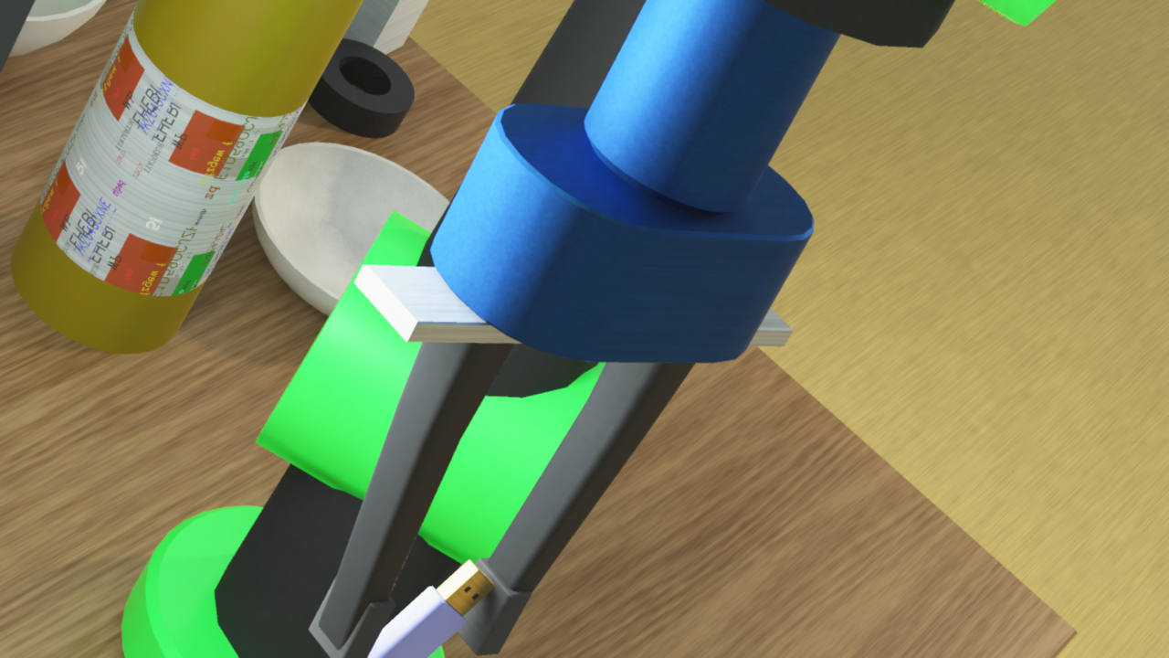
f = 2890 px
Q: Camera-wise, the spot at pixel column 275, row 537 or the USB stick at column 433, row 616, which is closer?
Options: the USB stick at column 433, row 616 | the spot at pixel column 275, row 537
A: the USB stick at column 433, row 616
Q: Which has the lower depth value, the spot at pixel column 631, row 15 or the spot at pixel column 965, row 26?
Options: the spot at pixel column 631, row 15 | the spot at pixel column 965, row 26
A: the spot at pixel column 631, row 15
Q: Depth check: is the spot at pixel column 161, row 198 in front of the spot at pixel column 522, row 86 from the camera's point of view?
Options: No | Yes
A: No
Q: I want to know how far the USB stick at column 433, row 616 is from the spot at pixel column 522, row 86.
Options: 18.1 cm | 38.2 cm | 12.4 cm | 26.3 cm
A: 38.2 cm
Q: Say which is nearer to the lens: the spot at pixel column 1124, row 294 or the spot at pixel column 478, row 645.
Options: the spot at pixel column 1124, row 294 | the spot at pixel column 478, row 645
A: the spot at pixel column 478, row 645
